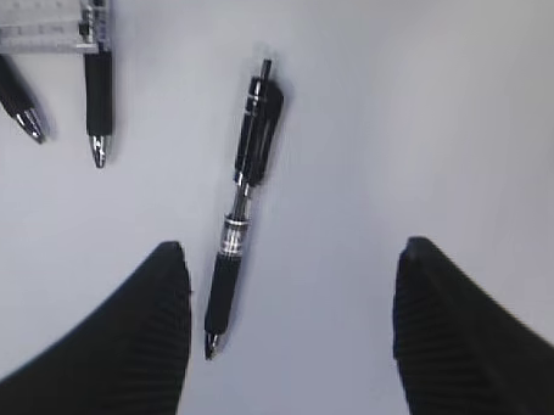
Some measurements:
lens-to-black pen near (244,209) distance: 27.3 centimeters
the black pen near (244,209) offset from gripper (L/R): left: 1.8 centimeters
